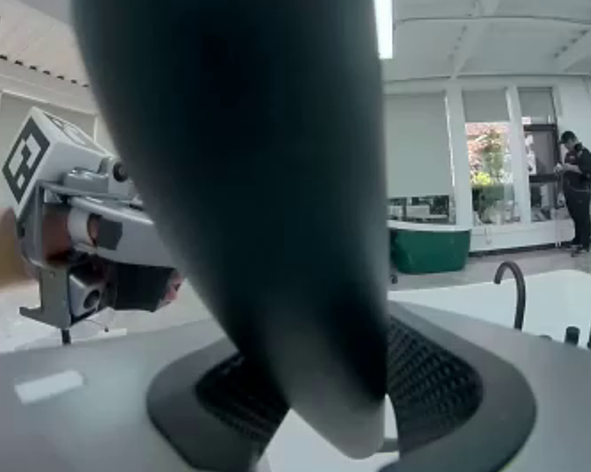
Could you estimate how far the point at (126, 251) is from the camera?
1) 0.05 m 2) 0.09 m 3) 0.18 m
3)
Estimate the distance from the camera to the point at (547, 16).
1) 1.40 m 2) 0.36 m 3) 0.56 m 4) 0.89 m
1)
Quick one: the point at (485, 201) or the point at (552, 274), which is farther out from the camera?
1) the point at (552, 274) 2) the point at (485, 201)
2)
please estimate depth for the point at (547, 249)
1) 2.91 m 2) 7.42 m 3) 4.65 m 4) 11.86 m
1)
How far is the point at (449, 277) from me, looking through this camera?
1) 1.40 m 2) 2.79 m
2)
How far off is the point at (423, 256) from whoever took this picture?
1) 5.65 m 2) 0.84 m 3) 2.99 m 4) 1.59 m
3)
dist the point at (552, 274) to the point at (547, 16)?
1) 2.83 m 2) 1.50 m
1)
